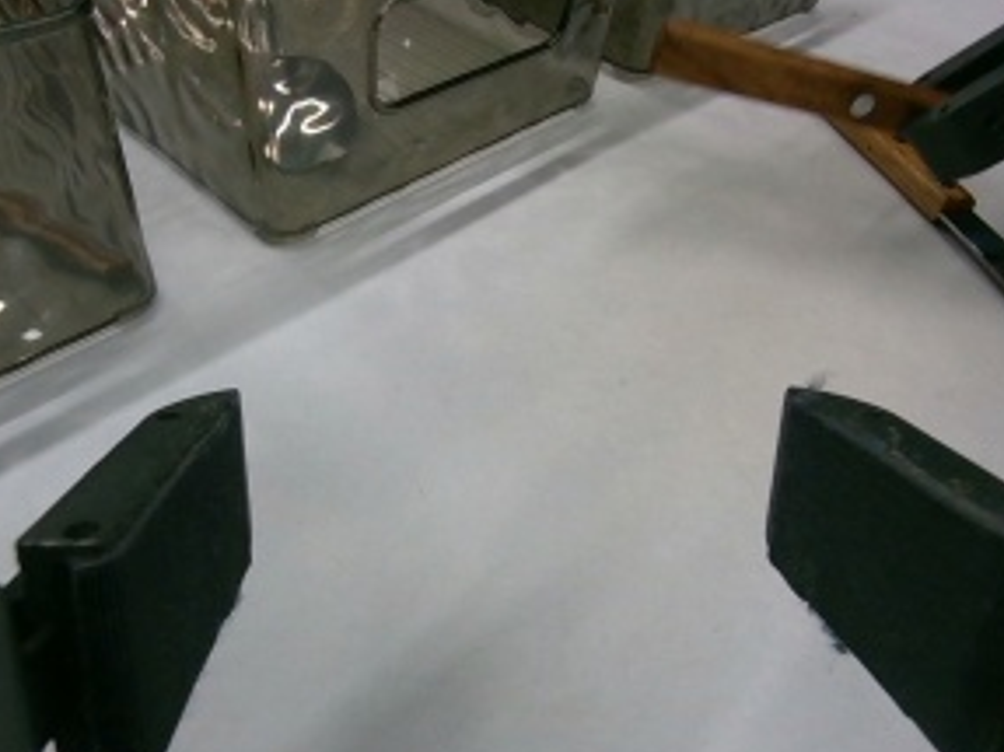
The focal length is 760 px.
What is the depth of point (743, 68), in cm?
23.2
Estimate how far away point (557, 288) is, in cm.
21.8
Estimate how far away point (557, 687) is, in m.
0.14
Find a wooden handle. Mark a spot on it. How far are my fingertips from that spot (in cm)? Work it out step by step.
Where the fingertips would meet: at (515, 432), depth ≈ 11.4 cm
Wooden handle: at (704, 57), depth ≈ 23.1 cm
Forward = object depth - fingertip depth = 23.1 - 11.4 = 11.7 cm
Right of the fingertips ≈ 6.8 cm
Down from the fingertips ≈ -10.7 cm
Total distance = √(forward² + right² + down²) = √(11.7² + 6.8² + (-10.7)²) = 17.3 cm
